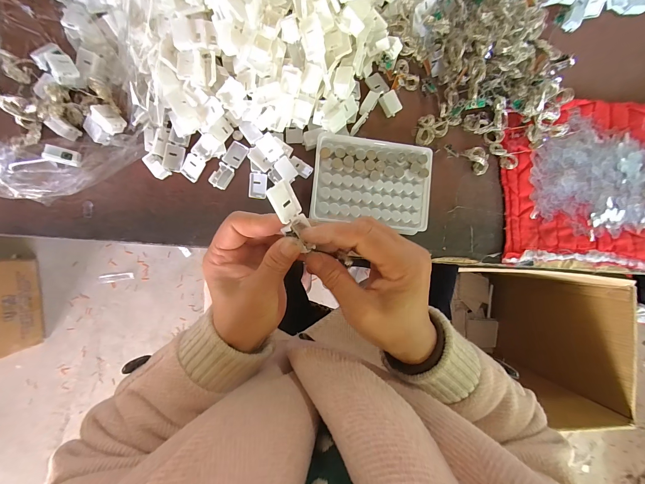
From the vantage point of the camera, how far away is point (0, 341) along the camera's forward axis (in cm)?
79.7

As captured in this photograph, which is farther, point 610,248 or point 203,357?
point 610,248

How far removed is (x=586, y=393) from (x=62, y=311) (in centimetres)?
157.3

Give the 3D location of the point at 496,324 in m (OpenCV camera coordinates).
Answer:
(0.639, 0.303, 1.071)

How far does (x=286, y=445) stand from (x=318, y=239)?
0.140 meters

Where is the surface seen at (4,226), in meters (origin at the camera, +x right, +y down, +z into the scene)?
(-0.325, -0.016, 0.299)

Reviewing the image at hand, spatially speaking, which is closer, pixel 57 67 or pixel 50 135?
pixel 57 67

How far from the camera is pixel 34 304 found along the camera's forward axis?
0.914 meters

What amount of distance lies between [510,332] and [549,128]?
0.874 m

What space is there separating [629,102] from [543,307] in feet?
2.197

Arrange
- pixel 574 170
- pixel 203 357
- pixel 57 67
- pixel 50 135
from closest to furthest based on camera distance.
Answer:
pixel 203 357
pixel 57 67
pixel 50 135
pixel 574 170

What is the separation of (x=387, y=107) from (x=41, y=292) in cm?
119.4

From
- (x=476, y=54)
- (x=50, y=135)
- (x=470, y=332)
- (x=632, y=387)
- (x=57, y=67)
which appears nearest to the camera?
(x=57, y=67)

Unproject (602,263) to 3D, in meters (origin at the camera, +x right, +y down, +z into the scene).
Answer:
(0.376, 0.029, 0.391)

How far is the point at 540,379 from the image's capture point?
92.4 cm

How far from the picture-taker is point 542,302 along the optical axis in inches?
34.85

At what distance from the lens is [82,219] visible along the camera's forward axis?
0.311 meters

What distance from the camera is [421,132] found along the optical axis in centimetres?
35.8

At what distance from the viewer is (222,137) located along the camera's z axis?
1.029ft

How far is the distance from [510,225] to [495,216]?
0.067ft

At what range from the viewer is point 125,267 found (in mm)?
978

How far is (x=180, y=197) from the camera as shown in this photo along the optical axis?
1.062ft
